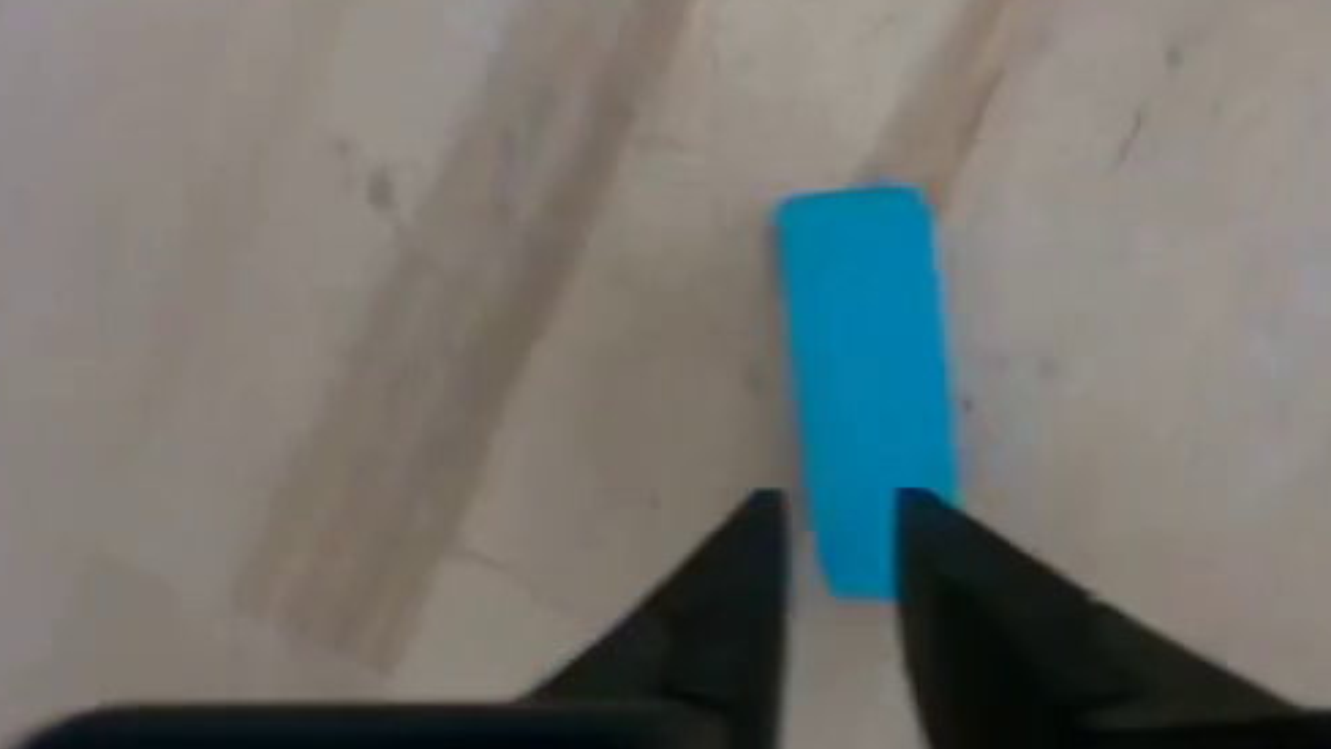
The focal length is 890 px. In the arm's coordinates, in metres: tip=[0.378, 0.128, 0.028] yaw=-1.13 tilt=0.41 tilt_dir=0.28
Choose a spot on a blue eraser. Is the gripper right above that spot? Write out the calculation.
Blue eraser: at (853, 232)
Spot straight below the gripper: (834, 519)
Gap right in the image ≈ 0.002 m
Gap up in the image ≈ 0.037 m
Image right, in the arm's axes = (cos(yaw), sin(yaw)) = (cos(-1.13), sin(-1.13)) = (0.427, -0.904)
Image up, in the arm's axes = (-sin(yaw), cos(yaw)) = (0.904, 0.427)
Move = gap right · image right + gap up · image up = 0.002 · (0.427, -0.904) + 0.037 · (0.904, 0.427) = (0.034, 0.014) m
New position = tip + move = (0.378, 0.128) + (0.034, 0.014) = (0.412, 0.142) m
Length of the move = √(0.034² + 0.014²) = 0.037 m
Lined up (within 0.02 m)? 0.037 ≥ 0.02, so no
